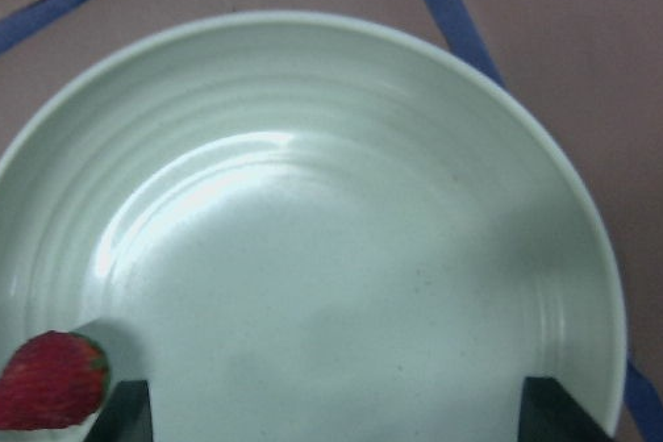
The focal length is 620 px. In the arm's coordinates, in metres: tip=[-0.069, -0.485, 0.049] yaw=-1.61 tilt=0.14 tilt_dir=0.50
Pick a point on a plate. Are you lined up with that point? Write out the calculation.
Plate: at (292, 136)
Spot straight below the gripper: (336, 360)
Offset right in the image ≈ -0.013 m
Offset up in the image ≈ 0.071 m
Image right, in the arm's axes = (cos(yaw), sin(yaw)) = (cos(-1.61), sin(-1.61)) = (-0.039, -0.999)
Image up, in the arm's axes = (-sin(yaw), cos(yaw)) = (0.999, -0.039)
Move = offset right × image right + offset up × image up = -0.013 × (-0.039, -0.999) + 0.071 × (0.999, -0.039) = (0.071, 0.010) m
Target = tip + move = (-0.069, -0.485) + (0.071, 0.010) = (0.002, -0.475) m
Length of the move = √(0.071² + 0.010²) = 0.072 m
Lined up (within 0.02 m)? 0.072 ≥ 0.02, so no
